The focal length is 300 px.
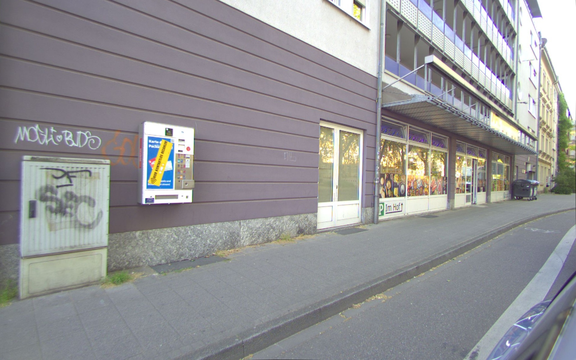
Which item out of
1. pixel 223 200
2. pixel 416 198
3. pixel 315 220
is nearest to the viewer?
pixel 223 200

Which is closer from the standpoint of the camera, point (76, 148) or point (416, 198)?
point (76, 148)

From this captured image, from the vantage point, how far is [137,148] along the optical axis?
3989 millimetres

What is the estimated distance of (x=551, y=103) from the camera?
35.1 m

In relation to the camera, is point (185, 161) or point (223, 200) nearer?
point (185, 161)

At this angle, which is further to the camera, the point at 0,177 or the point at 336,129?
the point at 336,129

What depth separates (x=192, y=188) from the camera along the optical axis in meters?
4.49

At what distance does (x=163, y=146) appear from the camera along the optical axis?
393 centimetres

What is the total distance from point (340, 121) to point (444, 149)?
273 inches

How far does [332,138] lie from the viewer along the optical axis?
23.3 ft

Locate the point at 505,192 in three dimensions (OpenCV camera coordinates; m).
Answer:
(14.73, 1.02, 19.85)

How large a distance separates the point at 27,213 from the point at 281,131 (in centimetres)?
395

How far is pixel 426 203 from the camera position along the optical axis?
431 inches

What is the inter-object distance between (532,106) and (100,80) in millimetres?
33634

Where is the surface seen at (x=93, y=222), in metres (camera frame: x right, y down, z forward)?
(-2.14, 0.50, 3.35)

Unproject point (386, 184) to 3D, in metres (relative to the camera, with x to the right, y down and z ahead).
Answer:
(3.06, 0.24, 8.88)

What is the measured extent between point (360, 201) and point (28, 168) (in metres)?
6.79

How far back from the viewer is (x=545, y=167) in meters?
33.4

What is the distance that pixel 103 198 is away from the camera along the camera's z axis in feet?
11.2

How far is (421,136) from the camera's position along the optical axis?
12.1 meters

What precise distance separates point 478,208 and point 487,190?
4733 millimetres

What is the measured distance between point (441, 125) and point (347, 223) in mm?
6638

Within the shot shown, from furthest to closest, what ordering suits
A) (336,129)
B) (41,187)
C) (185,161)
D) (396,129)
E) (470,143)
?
(470,143) → (396,129) → (336,129) → (185,161) → (41,187)
